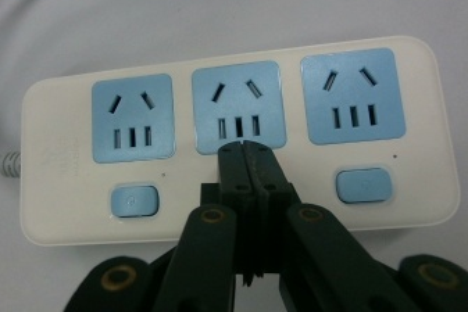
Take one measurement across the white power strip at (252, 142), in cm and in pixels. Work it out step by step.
Actual size ≈ 16.4 cm
Edge pixels: (22, 159), (447, 128)
Size in pixels = √((447 - 22)² + (159 - 128)²) = 426 px
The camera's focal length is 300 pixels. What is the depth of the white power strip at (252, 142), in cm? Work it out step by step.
Depth = focal length × actual size / size in pixels = 300 × 16.4 / 426 = 11.5 cm
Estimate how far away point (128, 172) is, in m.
0.118
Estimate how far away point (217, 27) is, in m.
0.154
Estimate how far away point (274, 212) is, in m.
0.075
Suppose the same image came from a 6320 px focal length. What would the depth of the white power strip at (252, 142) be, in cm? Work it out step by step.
Depth = focal length × actual size / size in pixels = 6320 × 16.4 / 426 = 243.3 cm
